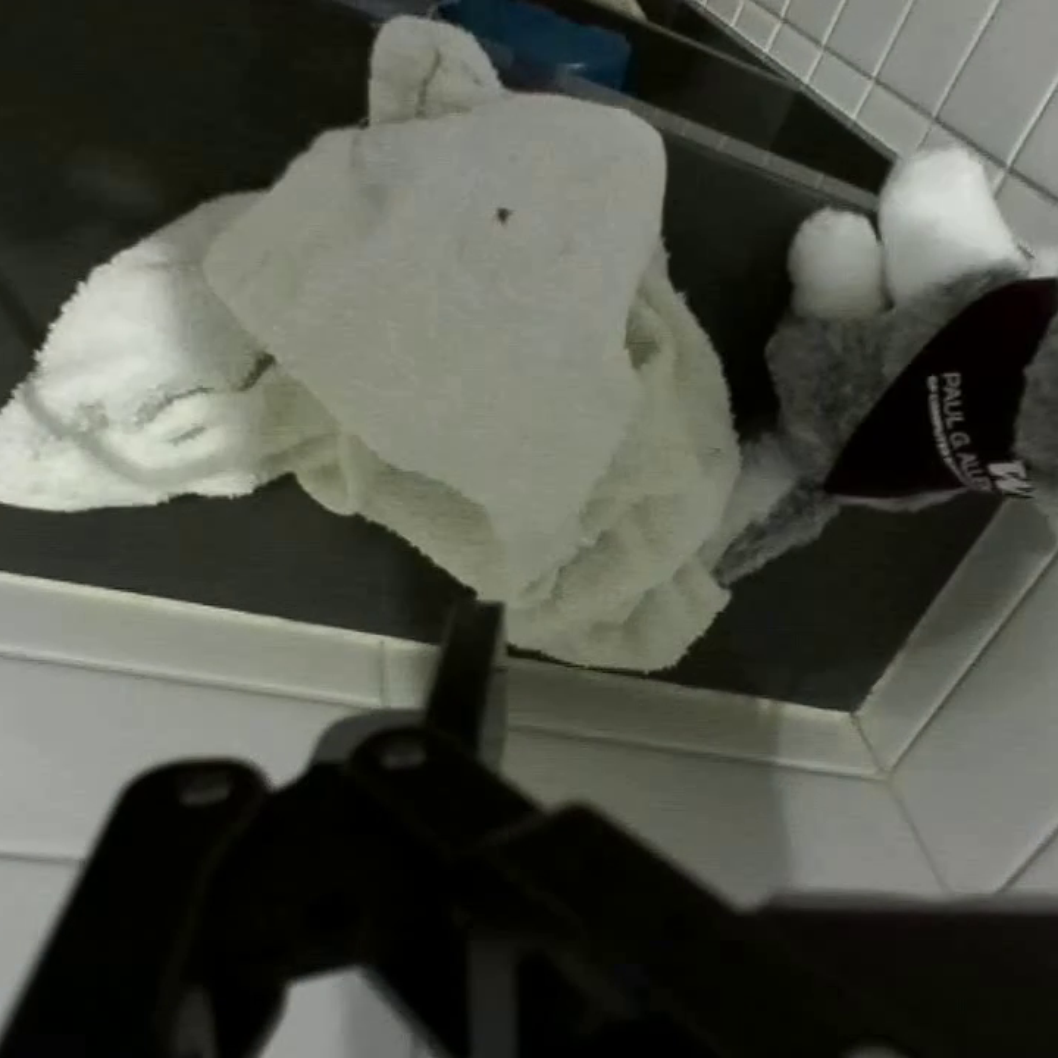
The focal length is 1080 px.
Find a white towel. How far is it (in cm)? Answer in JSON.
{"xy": [475, 384], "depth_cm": 26.5}
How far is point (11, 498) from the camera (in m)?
0.317
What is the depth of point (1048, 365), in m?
0.278
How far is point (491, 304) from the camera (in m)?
0.259
